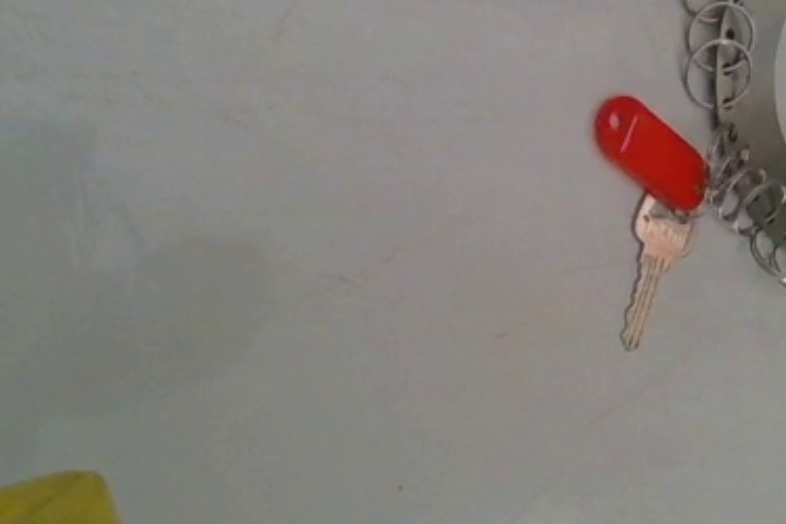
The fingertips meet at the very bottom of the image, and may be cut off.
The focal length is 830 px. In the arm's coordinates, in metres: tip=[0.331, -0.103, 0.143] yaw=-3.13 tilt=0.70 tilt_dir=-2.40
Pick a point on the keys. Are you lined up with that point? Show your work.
Keys: pixel (648, 149)
Spot straight below the gripper: (250, 344)
Error right in the picture ≈ 0.122 m
Error up in the picture ≈ 0.049 m
Picture right, in the arm's axes = (cos(yaw), sin(yaw)) = (cos(-3.13), sin(-3.13)) = (-1.000, -0.012)
Picture up, in the arm's axes = (-sin(yaw), cos(yaw)) = (0.012, -1.000)
Move = error right * picture right + error up * picture up = 0.122 * (-1.000, -0.012) + 0.049 * (0.012, -1.000) = (-0.121, -0.050) m
Target = tip + move = (0.331, -0.103) + (-0.121, -0.050) = (0.210, -0.153) m
Length of the move = sqrt((-0.121)^2 + (-0.050)^2) = 0.131 m
Lined up (within 0.02 m)? 0.131 >= 0.02, so no
